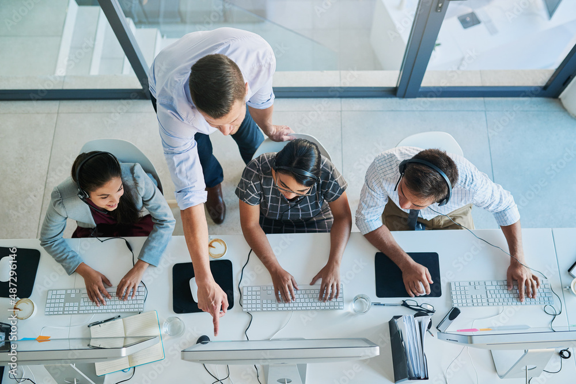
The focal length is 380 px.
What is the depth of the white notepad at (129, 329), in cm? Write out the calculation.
Endpoints: (94, 364), (163, 346)
Physical size ≈ 30.4 cm
Apparent size = sqrt((163 - 94)^2 + (364 - 346)^2) = 71 px
Depth = focal length * physical size / apparent size = 380 * 30.4 / 71 = 162.7 cm
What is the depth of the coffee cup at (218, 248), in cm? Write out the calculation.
Endpoints: (217, 238), (217, 258)
Physical size ≈ 9.4 cm
Apparent size = 258 - 238 = 20 px
Depth = focal length * physical size / apparent size = 380 * 9.4 / 20 = 178.6 cm
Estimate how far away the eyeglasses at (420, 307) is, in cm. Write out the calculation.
Endpoints: (402, 302), (435, 311)
Physical size ≈ 14.9 cm
Apparent size = sqrt((435 - 402)^2 + (311 - 302)^2) = 34 px
Depth = focal length * physical size / apparent size = 380 * 14.9 / 34 = 166.5 cm
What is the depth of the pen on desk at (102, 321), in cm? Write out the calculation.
Endpoints: (87, 326), (120, 316)
Physical size ≈ 14.9 cm
Apparent size = sqrt((120 - 87)^2 + (326 - 316)^2) = 34 px
Depth = focal length * physical size / apparent size = 380 * 14.9 / 34 = 166.5 cm
